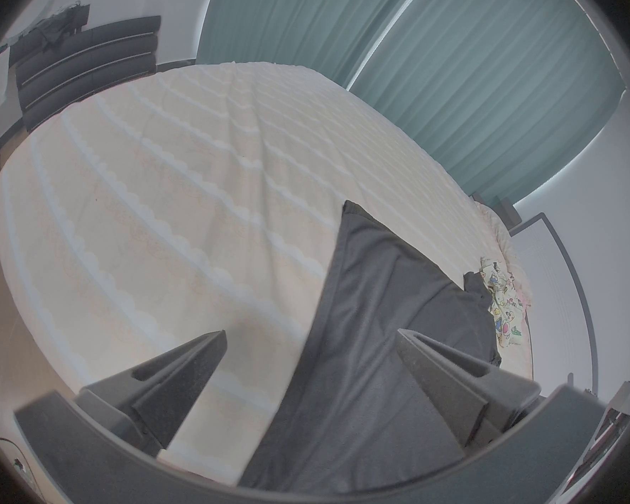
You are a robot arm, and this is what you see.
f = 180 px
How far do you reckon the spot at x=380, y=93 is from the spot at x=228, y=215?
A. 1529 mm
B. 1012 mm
A
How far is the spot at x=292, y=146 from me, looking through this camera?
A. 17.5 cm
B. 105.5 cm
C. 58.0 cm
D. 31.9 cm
D
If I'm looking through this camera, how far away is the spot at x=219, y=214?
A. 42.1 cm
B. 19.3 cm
B
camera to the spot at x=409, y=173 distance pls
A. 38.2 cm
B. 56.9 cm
B
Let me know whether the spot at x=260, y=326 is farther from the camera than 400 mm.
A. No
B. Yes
A
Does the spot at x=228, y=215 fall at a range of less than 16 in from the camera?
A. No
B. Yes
B
